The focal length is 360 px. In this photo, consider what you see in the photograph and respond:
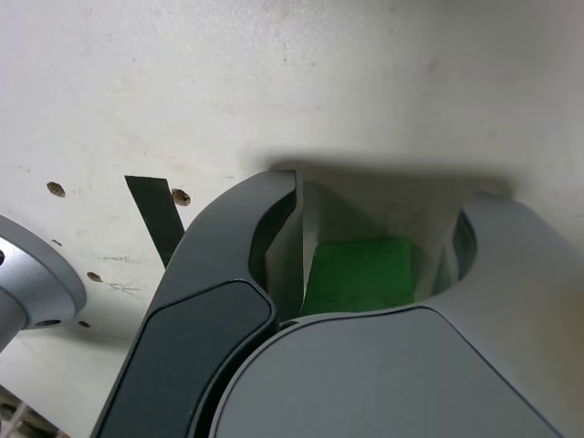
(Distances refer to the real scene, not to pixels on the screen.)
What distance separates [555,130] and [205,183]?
0.402 feet

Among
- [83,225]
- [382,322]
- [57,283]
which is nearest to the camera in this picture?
[382,322]

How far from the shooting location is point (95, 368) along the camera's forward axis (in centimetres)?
31.1

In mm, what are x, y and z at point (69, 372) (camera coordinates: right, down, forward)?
(-205, 143, 330)

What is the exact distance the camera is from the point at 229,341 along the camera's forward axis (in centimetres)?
6.5

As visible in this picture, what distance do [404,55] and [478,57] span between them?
0.066ft

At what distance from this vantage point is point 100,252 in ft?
0.63

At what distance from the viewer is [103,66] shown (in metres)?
0.12

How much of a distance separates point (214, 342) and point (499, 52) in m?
0.10

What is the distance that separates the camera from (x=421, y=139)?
0.385 feet

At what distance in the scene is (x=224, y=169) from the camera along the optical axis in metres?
0.14

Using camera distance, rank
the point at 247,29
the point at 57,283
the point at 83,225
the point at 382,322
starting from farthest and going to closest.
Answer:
the point at 57,283 > the point at 83,225 > the point at 247,29 > the point at 382,322

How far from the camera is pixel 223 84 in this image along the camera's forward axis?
4.58 inches

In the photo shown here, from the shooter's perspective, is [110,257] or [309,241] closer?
[309,241]

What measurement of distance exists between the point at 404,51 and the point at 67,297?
22.0 cm

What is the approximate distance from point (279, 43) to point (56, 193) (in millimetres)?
131

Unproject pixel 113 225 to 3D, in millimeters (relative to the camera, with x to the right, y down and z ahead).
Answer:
(-87, 3, 175)

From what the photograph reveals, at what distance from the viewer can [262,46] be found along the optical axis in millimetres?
106

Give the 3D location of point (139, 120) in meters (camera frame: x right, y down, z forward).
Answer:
(-0.056, -0.037, 0.132)

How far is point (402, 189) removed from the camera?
132mm

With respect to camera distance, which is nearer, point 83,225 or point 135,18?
point 135,18

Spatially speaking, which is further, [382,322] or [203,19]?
[203,19]

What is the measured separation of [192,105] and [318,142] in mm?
46
